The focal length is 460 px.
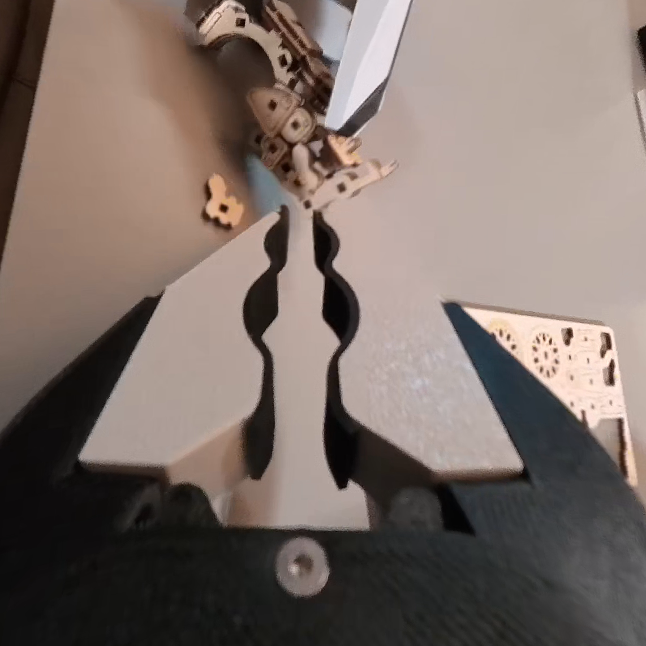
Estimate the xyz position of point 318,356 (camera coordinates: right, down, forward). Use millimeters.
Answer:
(-2, 11, 182)

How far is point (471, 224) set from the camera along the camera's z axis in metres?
0.242

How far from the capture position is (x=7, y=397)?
12.6 cm

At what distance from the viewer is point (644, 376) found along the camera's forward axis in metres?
0.319

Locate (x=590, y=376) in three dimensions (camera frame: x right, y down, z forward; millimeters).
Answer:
(156, 28, 282)

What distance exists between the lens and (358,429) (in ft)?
0.240

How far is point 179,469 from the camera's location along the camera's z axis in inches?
2.63

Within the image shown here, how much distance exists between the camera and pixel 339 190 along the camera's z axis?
0.155 metres

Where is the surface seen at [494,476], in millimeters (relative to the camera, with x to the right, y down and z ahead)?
(24, 20, 69)

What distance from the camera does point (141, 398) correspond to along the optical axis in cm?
7.5

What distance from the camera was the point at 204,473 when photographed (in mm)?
70

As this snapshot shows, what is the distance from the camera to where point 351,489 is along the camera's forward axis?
18.5cm
